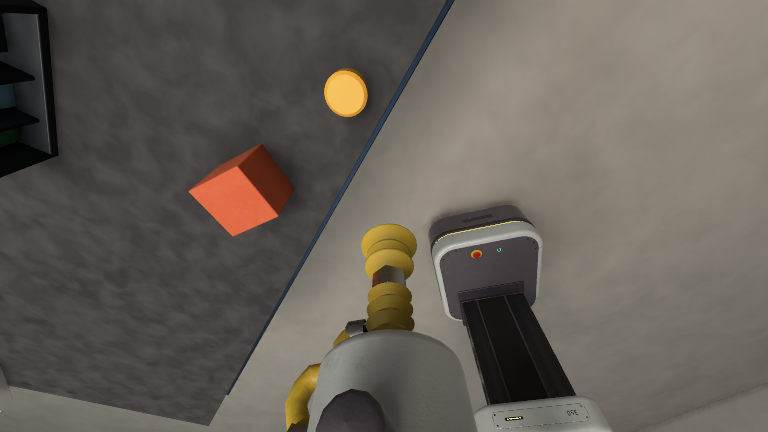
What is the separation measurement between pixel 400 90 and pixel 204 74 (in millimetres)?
271

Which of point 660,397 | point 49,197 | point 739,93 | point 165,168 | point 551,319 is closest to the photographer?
point 165,168

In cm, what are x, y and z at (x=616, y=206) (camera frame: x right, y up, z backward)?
(116.1, 4.7, -138.4)

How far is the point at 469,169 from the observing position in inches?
50.30

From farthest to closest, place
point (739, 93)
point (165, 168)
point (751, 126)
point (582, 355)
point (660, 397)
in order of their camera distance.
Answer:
point (660, 397)
point (582, 355)
point (751, 126)
point (739, 93)
point (165, 168)

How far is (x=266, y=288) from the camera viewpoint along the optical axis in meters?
0.561

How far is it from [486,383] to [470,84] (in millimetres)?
1158

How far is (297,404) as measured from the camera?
7.5 centimetres

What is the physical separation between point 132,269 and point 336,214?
926 millimetres

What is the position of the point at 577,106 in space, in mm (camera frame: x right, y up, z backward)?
(783, 443, -1122)

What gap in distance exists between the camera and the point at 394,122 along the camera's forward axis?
45.72 inches

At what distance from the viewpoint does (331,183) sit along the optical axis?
42.8 centimetres

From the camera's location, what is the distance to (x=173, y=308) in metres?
0.597

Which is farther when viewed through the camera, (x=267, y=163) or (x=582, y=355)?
(x=582, y=355)

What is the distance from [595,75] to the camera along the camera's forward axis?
1.059 metres

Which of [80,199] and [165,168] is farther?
[80,199]

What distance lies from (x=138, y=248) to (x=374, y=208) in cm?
98.5

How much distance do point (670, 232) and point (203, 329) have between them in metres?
2.116

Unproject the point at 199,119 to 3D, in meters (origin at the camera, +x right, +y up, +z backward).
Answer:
(-0.249, 0.130, -0.375)

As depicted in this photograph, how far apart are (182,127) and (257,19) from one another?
181 millimetres

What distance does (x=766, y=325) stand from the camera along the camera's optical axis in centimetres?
191.3

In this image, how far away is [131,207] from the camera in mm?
454

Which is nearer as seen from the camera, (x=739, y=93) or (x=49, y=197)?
(x=49, y=197)
